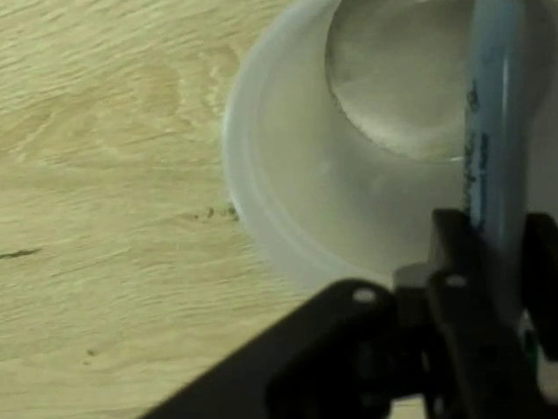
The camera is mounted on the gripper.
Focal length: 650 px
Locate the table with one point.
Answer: [15, 370]
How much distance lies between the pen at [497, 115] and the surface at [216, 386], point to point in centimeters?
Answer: 9.1 centimetres
